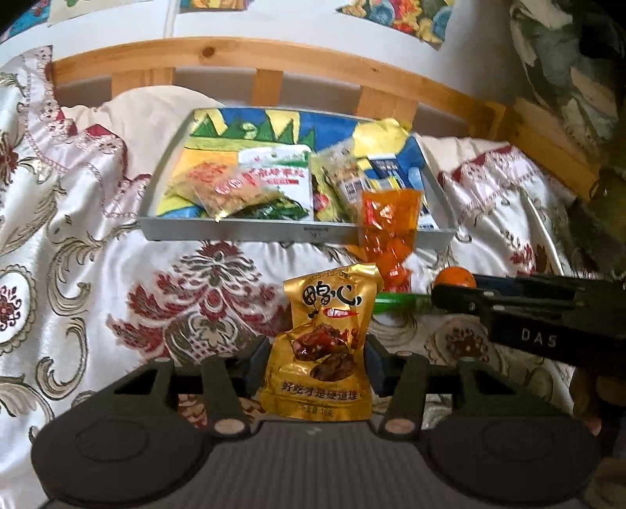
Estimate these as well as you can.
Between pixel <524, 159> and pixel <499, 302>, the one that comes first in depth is pixel <499, 302>.
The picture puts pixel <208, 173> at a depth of 11.5 in.
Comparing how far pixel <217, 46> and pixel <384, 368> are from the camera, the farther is pixel <217, 46>.
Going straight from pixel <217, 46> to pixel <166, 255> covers 14.1 in.
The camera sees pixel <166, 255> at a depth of 10.0 in.
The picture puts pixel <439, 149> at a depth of 17.4 in.
